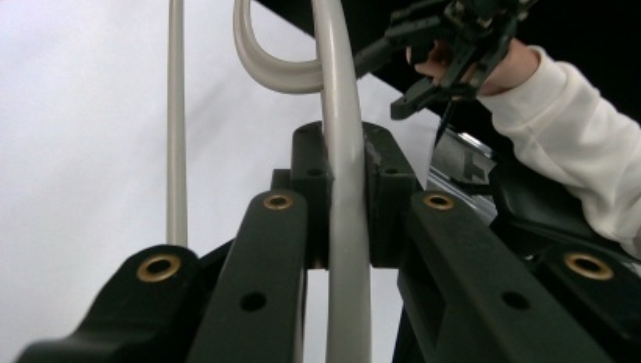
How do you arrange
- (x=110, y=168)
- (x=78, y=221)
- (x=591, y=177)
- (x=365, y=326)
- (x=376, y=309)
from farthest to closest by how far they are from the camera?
1. (x=591, y=177)
2. (x=376, y=309)
3. (x=110, y=168)
4. (x=78, y=221)
5. (x=365, y=326)

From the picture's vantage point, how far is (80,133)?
0.300m

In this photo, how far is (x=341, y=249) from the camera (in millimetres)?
88

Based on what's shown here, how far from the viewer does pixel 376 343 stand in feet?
1.014

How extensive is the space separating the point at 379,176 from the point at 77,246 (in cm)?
26.4

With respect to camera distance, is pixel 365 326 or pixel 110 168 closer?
pixel 365 326

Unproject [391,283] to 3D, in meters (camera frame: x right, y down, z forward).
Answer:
(0.073, 0.106, 0.350)

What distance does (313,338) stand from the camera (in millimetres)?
289

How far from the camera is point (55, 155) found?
0.282 metres

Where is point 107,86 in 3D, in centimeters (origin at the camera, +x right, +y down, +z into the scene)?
(-21.3, -9.5, 33.7)

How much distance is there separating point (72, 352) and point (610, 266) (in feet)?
0.296

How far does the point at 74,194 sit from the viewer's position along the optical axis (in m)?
0.271

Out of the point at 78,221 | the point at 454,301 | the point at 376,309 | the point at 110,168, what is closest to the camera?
the point at 454,301

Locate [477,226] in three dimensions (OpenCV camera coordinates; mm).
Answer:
(34, 10, 74)

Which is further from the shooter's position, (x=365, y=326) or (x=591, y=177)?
(x=591, y=177)

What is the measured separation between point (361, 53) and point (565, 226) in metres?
0.327

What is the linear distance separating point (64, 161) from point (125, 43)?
0.168 m

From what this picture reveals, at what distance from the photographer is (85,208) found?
0.269 m

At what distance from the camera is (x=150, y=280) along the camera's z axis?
0.197 ft

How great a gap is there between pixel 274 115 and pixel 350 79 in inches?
12.40

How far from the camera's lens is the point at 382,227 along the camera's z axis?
8.9 centimetres

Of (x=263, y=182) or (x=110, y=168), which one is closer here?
(x=110, y=168)
